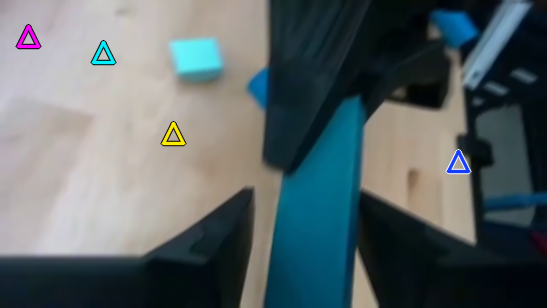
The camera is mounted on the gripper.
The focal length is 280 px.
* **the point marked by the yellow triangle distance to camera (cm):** 21.1
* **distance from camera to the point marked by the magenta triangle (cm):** 19.5
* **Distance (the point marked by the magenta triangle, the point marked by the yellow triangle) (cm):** 12.0
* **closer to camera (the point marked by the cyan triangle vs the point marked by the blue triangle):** point marked by the cyan triangle
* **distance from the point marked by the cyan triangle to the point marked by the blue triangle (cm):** 36.2
